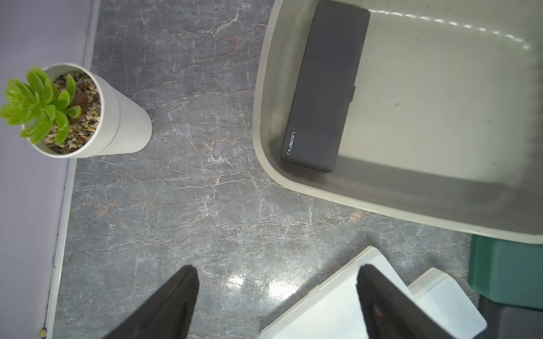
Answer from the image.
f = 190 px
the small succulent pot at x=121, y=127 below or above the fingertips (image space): Above.
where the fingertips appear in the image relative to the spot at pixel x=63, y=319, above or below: Above.
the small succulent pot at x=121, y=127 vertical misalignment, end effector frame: Up: 2.7 centimeters.
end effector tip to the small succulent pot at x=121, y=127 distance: 23.3 centimeters.
